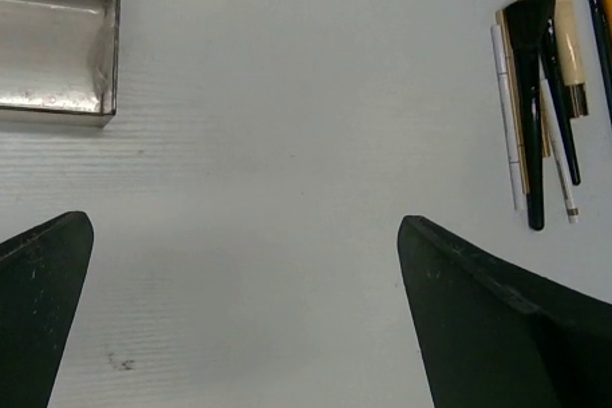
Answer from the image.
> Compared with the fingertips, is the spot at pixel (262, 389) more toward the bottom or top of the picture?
bottom
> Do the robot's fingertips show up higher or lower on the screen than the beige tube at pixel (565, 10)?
lower
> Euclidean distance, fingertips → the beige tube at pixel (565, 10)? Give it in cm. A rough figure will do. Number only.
41
